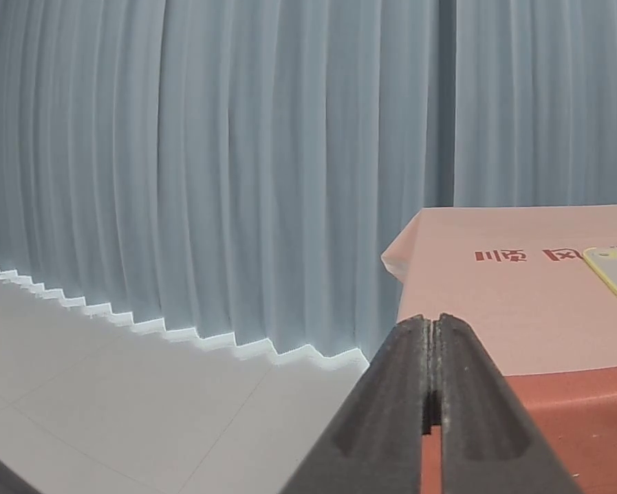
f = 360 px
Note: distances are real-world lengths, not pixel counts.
Input: The spot at pixel (539, 265) and the spot at pixel (142, 406): distance?
Output: 1.39 m
Input: Please determine whether the spot at pixel (221, 320) is closer to the camera than the spot at pixel (325, 305).
Output: no
Input: How far into the scene is the spot at pixel (499, 102), counting from the camera?
Output: 1.03 m
Input: From this vantage point, how far off is the spot at pixel (283, 345)?
Output: 1.62 m
